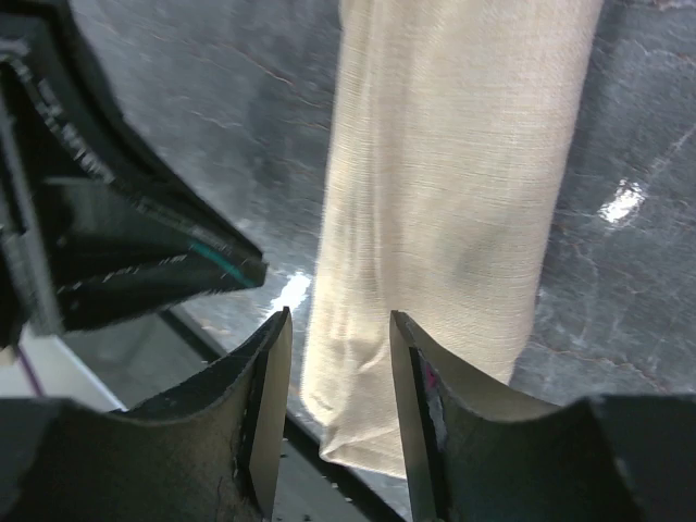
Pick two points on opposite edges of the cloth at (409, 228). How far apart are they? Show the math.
True size ≈ 8.8 cm
Edges: (324, 219), (545, 243)
Size in pixels = √((545 - 324)² + (243 - 219)²) = 222 px
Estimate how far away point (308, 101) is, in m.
0.18
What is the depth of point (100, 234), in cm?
14.2
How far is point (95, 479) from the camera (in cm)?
3.8
